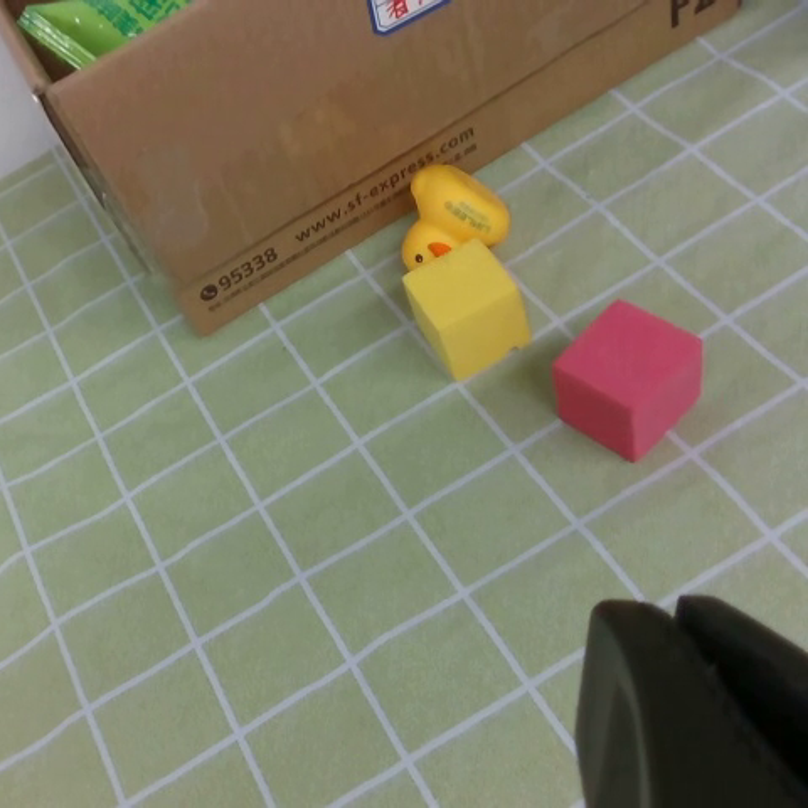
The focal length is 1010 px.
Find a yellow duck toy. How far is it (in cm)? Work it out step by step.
Location: (462, 211)
Endpoints: (433, 165), (458, 247)
Span in pixels = √((458 − 433)² + (247 − 165)²) = 86 px
Real span ≈ 3.9 cm
Depth = focal length × real span / span in pixels = 1010 × 3.9 / 86 = 45.8 cm
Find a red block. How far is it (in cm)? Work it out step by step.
Location: (630, 374)
Endpoints: (580, 429), (677, 326)
Span in pixels = √((677 − 580)² + (429 − 326)²) = 141 px
Real span ≈ 5.3 cm
Depth = focal length × real span / span in pixels = 1010 × 5.3 / 141 = 38.0 cm
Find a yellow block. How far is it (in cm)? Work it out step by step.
Location: (465, 302)
Endpoints: (442, 258), (497, 360)
Span in pixels = √((497 − 442)² + (360 − 258)²) = 116 px
Real span ≈ 5.0 cm
Depth = focal length × real span / span in pixels = 1010 × 5.0 / 116 = 43.5 cm
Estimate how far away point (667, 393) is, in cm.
37.3
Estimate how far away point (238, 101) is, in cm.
40.6
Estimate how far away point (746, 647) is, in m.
0.10
